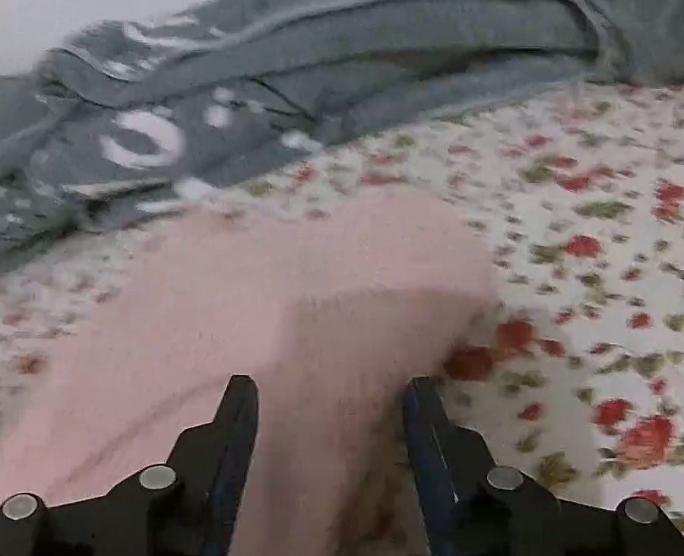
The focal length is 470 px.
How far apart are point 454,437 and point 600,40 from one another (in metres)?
0.395

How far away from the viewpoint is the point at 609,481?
0.400ft

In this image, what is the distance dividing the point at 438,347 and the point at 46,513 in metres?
0.153

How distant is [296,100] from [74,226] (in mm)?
395

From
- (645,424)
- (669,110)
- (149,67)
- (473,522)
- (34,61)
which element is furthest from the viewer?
(34,61)

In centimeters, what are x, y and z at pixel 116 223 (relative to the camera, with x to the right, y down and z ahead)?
(-26.4, -6.3, 50.3)

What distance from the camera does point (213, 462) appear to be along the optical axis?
84 mm

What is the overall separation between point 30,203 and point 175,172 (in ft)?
0.739

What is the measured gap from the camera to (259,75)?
1.346ft

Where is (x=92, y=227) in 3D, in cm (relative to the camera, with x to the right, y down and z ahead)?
(-30.9, -6.1, 52.1)

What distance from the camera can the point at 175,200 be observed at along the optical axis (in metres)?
0.469

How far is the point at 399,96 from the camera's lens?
404 millimetres

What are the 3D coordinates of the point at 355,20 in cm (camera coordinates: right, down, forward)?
(1.3, -22.2, 36.4)

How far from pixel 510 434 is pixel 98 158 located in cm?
48.1

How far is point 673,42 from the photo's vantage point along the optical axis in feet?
0.949

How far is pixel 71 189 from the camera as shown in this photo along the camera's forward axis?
1.559ft

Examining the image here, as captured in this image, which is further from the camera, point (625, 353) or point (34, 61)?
point (34, 61)

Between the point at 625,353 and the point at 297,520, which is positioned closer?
the point at 297,520

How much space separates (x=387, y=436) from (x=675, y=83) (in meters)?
0.399

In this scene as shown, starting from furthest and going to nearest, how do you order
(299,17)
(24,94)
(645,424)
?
(24,94), (299,17), (645,424)

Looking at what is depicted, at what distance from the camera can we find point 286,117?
425mm

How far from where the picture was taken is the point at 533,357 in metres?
0.176

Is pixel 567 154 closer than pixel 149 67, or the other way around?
pixel 567 154
